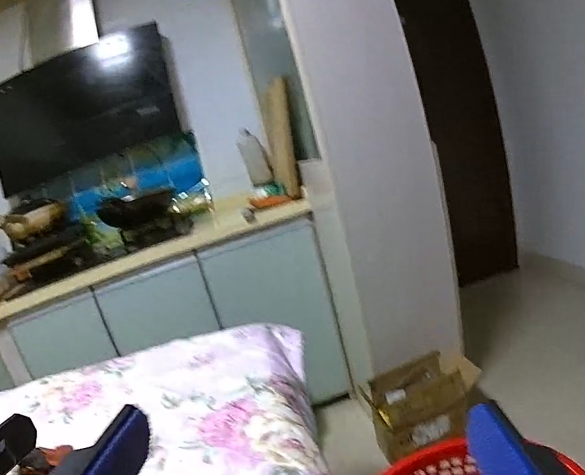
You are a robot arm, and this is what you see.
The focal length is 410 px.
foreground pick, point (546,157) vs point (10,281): point (10,281)
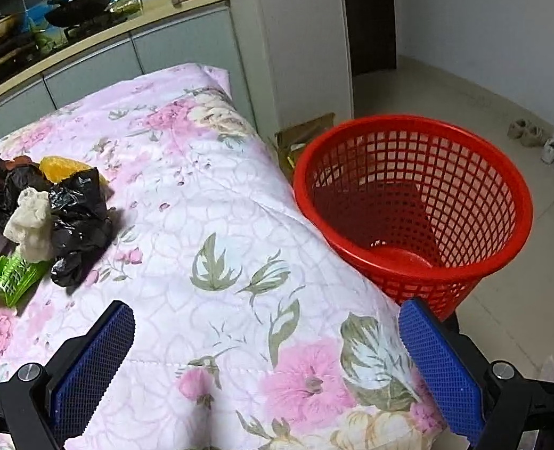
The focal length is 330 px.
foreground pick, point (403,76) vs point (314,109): point (314,109)
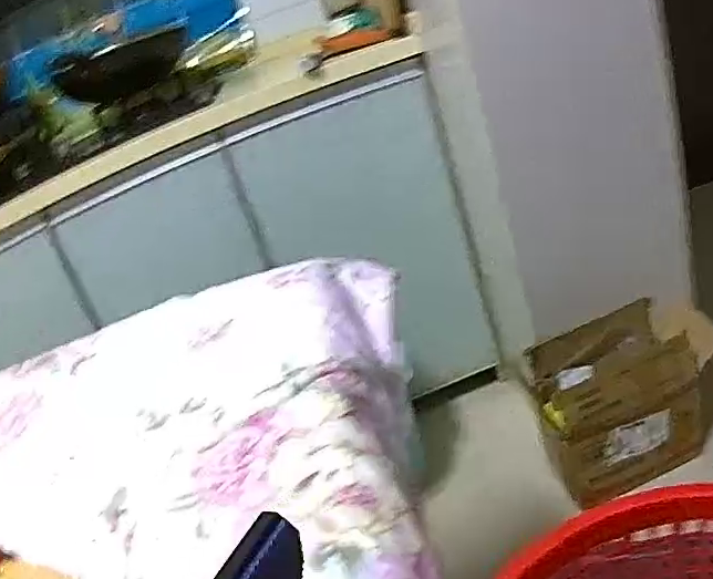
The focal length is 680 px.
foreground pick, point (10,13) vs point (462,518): point (462,518)
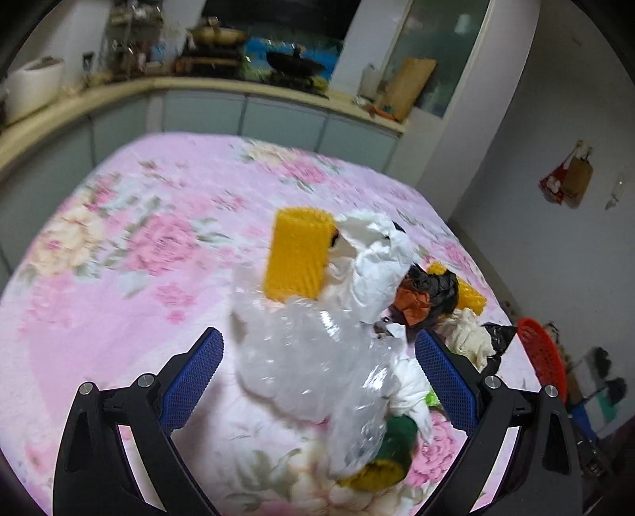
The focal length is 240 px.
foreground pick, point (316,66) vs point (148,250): point (148,250)
